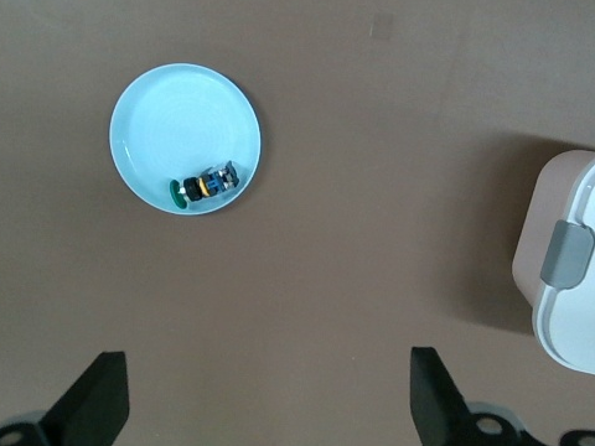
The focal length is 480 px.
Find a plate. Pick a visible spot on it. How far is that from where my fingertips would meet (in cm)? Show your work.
Where the fingertips would meet: pixel (272, 358), depth ~ 16.4 cm
Plate: pixel (184, 122), depth ~ 59.2 cm
Ahead = object depth - fingertip depth = 59.2 - 16.4 = 42.8 cm
Right of the fingertips ~ -13.6 cm
Down from the fingertips ~ -13.1 cm
Distance = sqrt(ahead**2 + right**2 + down**2) = sqrt(42.8**2 + (-13.6)**2 + (-13.1)**2) = 46.8 cm
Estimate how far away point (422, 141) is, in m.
0.589
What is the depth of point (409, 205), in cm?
60.6
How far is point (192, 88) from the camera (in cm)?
58.3
